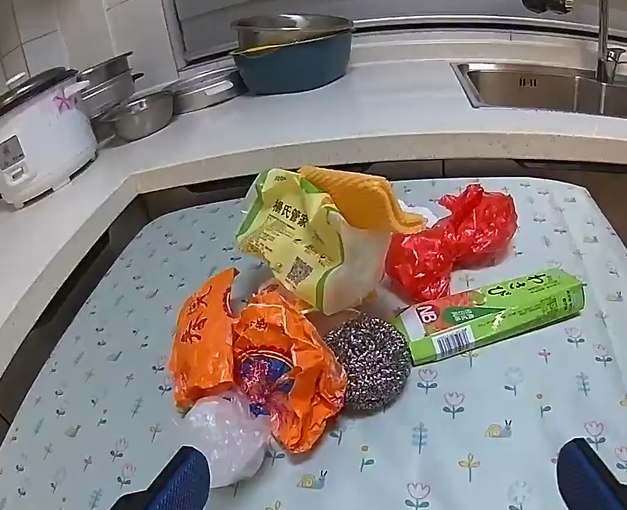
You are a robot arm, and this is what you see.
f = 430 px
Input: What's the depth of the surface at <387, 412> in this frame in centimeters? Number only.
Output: 29.6
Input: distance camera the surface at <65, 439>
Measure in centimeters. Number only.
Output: 33.9
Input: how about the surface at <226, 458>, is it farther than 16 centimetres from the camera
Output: Yes.
